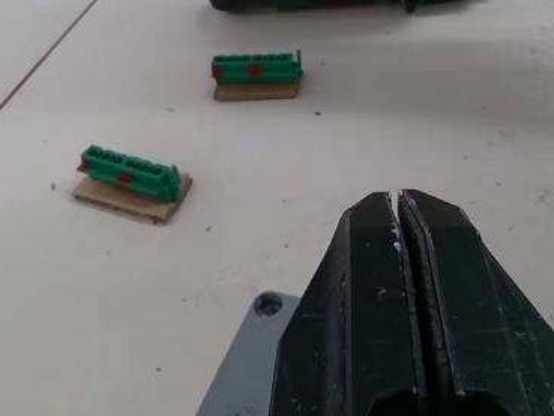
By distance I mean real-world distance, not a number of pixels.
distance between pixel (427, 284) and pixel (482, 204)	0.193 m
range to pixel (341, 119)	0.300 m
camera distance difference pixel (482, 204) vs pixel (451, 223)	0.172 m
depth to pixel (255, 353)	0.149 m
